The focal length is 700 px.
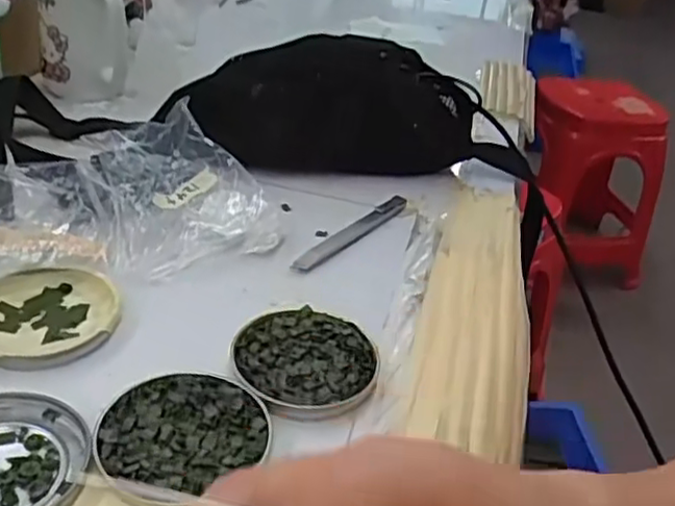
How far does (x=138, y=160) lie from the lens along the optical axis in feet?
1.634

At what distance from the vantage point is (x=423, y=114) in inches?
24.54

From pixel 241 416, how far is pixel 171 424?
0.108 feet

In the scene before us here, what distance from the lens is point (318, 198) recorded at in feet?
1.807

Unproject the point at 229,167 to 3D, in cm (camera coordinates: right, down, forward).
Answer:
(-7.6, -6.1, 49.2)

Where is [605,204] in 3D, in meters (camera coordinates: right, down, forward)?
(0.882, -0.159, 2.291)

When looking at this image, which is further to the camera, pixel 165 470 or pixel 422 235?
pixel 422 235

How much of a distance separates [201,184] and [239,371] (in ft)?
0.560

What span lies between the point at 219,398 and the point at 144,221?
0.159 metres

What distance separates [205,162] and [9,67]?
0.973 feet

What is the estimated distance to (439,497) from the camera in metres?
0.162

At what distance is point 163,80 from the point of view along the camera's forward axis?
677 mm

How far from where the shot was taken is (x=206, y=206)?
47.0 cm

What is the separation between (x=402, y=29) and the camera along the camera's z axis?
1.007 metres

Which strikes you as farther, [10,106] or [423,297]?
[10,106]

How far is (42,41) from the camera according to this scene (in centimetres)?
63.4

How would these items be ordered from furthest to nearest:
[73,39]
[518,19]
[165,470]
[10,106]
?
[518,19] > [73,39] > [10,106] > [165,470]

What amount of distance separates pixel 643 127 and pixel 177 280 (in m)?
1.807

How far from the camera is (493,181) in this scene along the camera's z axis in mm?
607

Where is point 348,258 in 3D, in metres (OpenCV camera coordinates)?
(0.007, 0.004, 0.472)

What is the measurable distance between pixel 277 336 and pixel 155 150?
19.9 cm

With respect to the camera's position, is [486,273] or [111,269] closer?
[111,269]

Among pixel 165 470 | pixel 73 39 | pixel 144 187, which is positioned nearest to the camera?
pixel 165 470
